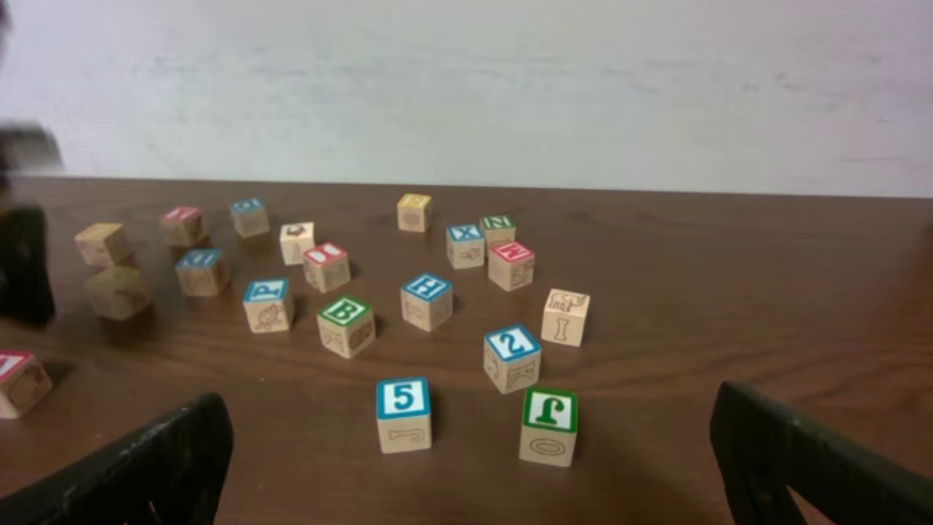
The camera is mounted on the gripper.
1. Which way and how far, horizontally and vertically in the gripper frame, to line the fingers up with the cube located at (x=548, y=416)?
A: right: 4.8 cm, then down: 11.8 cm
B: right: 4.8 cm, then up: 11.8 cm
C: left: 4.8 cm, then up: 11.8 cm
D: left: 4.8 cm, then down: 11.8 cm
A
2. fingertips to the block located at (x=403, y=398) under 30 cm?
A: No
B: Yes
B
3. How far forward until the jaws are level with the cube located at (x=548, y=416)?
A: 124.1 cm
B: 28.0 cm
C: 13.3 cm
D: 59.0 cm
C
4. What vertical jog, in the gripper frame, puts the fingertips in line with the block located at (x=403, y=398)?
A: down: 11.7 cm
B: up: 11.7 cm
A
